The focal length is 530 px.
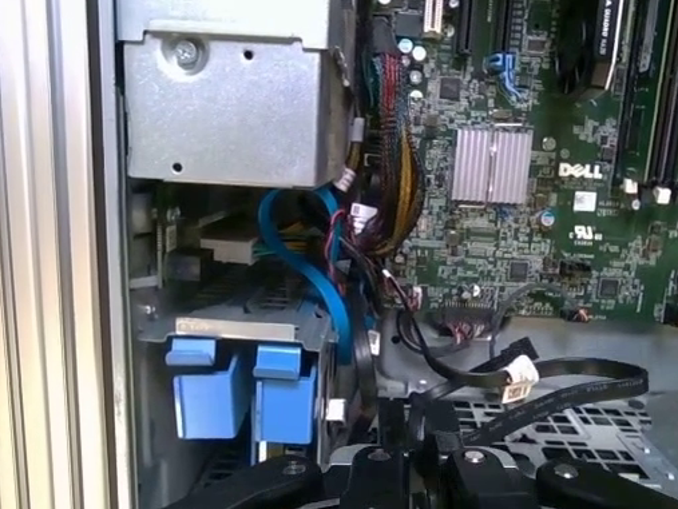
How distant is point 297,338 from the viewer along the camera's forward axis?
0.197 m

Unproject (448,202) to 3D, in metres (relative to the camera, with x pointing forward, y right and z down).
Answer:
(0.315, 0.066, -0.031)

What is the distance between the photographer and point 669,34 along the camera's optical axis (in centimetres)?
27.5

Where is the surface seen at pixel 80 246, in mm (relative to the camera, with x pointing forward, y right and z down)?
(359, -170, -5)

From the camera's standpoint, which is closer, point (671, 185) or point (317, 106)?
point (317, 106)

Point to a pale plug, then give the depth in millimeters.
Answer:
(522, 381), 213 millimeters

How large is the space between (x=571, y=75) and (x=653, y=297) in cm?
15.7

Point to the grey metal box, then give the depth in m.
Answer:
(232, 94), 0.172 m

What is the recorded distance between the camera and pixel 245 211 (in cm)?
27.5

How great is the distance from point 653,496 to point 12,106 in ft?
1.274

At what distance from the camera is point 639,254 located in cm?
31.3

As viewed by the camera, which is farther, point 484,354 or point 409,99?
point 484,354

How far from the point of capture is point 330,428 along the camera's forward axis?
25.3 cm

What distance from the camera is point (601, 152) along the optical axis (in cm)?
30.3

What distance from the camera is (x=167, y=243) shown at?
0.210 meters

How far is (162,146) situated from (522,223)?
0.718ft

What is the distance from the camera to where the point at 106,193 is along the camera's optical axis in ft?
0.577

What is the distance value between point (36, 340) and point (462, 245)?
0.294m

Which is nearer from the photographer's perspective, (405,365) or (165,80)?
(165,80)
